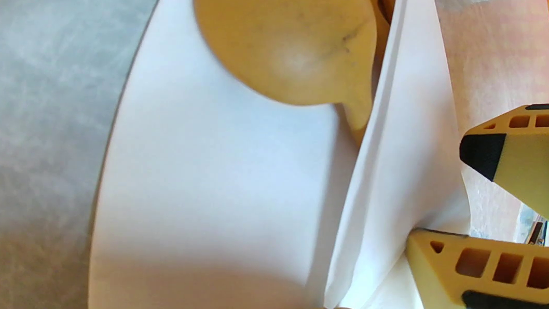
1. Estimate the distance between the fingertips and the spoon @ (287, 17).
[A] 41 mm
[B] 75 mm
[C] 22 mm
B
